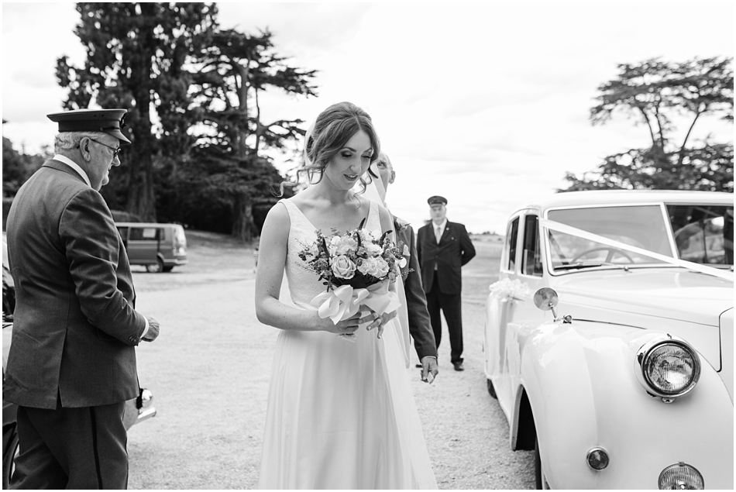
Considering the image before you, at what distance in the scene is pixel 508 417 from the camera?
4211 millimetres

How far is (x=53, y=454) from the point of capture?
2.52 m

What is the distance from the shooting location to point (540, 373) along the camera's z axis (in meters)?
3.23

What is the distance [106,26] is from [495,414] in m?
33.7

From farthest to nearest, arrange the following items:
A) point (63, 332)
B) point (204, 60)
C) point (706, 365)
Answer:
point (204, 60) → point (706, 365) → point (63, 332)

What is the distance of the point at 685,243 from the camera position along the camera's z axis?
4605 millimetres

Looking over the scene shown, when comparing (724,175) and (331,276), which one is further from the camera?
(724,175)

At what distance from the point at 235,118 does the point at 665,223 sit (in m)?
36.5

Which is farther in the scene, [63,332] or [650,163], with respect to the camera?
[650,163]

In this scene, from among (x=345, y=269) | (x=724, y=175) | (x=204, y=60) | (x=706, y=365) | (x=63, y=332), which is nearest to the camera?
(x=345, y=269)

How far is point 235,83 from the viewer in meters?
41.4

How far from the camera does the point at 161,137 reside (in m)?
33.8

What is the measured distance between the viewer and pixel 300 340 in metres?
2.38

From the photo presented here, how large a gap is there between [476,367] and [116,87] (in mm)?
29417

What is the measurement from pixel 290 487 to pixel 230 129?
3864 cm

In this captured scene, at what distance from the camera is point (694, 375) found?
112 inches

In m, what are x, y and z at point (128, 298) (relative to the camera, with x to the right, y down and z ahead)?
(-1.05, 0.23, 2.68)

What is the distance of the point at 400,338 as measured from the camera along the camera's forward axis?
8.73ft

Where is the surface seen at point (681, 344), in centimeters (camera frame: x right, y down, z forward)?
(147, 46, 288)

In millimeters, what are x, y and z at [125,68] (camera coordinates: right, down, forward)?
(-12998, -9495, 32906)

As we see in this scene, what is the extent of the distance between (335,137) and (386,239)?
1.46 ft

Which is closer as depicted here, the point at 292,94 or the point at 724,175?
the point at 724,175

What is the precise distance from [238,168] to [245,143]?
2534 millimetres
